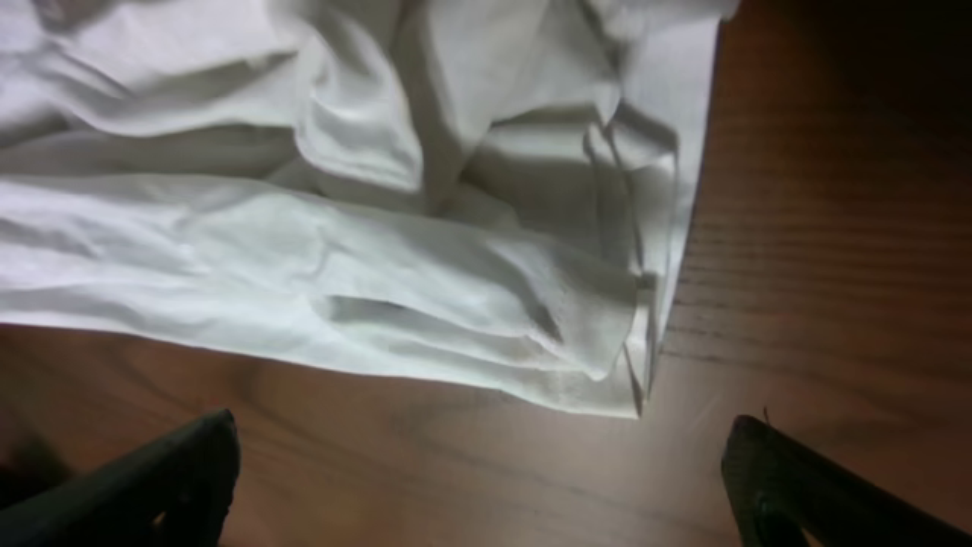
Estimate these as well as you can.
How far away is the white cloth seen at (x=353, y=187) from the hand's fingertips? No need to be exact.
8 centimetres.
